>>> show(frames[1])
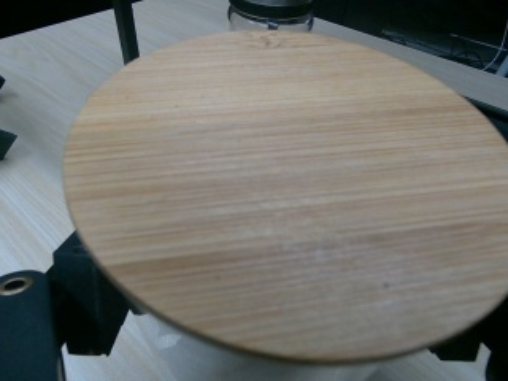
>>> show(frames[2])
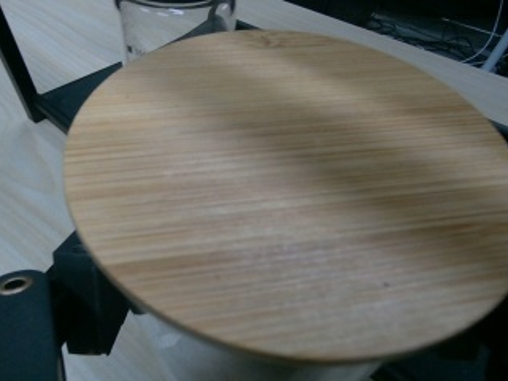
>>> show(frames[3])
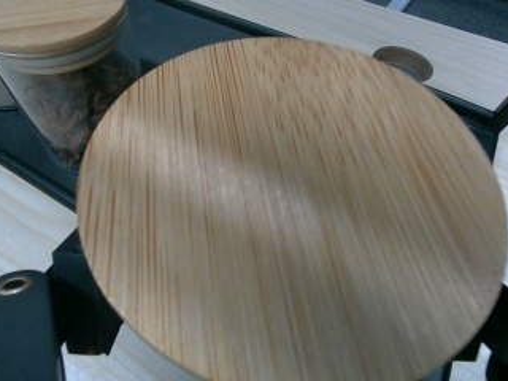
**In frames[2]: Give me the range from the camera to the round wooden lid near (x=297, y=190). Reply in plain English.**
From where the picture was taken, the round wooden lid near (x=297, y=190) is about 6.7 cm away.

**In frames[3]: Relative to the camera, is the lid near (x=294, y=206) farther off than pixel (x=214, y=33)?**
Nope

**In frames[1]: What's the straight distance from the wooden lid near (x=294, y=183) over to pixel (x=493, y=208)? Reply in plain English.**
The straight-line distance between the wooden lid near (x=294, y=183) and pixel (x=493, y=208) is 3.8 cm.

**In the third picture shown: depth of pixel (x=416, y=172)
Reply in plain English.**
The depth of pixel (x=416, y=172) is 7.5 cm.

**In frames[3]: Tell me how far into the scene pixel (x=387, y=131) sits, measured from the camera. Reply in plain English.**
In camera coordinates, pixel (x=387, y=131) has a depth of 8.1 cm.

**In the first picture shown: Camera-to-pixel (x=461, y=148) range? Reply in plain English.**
The camera is separated from pixel (x=461, y=148) by 7.9 cm.

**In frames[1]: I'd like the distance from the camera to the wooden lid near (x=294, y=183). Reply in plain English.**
The picture puts the wooden lid near (x=294, y=183) at a depth of 6.7 cm.

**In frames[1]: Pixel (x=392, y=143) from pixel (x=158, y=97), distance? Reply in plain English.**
Measured in 3D, the distance from pixel (x=392, y=143) to pixel (x=158, y=97) is 5.3 cm.

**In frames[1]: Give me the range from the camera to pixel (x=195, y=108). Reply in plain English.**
From the lens, pixel (x=195, y=108) is about 7.7 cm away.

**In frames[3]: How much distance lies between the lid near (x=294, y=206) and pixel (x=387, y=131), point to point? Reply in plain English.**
The vector from the lid near (x=294, y=206) to pixel (x=387, y=131) has a length of 3.0 cm.

